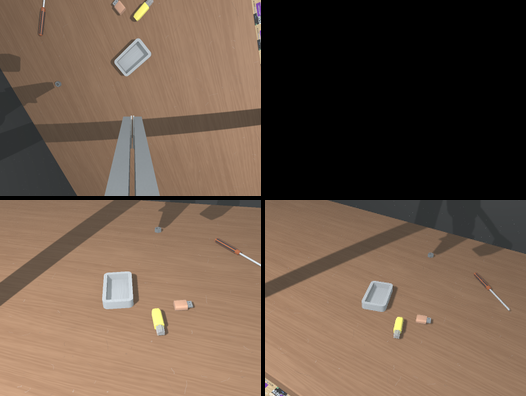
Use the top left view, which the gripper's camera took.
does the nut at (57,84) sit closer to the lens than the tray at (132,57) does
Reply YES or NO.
NO.
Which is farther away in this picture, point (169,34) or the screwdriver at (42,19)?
screwdriver at (42,19)
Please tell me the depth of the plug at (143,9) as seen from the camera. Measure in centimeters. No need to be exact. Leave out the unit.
29
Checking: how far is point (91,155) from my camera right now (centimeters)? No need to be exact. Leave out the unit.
48
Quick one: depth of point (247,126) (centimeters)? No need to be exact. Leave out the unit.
33
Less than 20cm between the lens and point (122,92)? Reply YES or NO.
NO.
